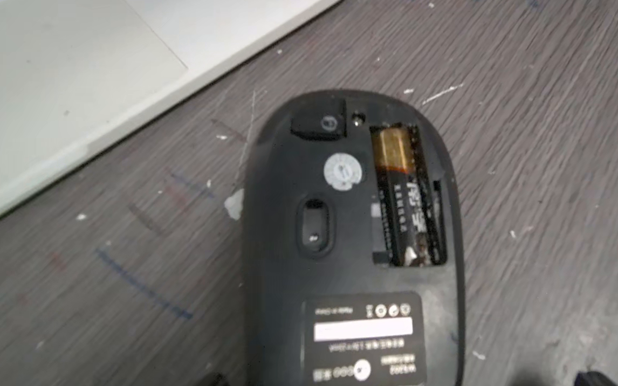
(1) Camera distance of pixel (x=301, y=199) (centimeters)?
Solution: 9.5 centimeters
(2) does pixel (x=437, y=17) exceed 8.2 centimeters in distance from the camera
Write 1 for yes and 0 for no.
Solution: 1
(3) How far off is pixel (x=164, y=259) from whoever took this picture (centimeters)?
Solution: 12.9 centimeters
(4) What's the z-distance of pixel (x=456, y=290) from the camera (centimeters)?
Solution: 8.6 centimeters
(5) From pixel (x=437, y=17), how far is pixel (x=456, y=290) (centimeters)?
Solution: 12.8 centimeters
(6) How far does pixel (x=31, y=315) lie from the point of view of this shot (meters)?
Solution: 0.127 meters
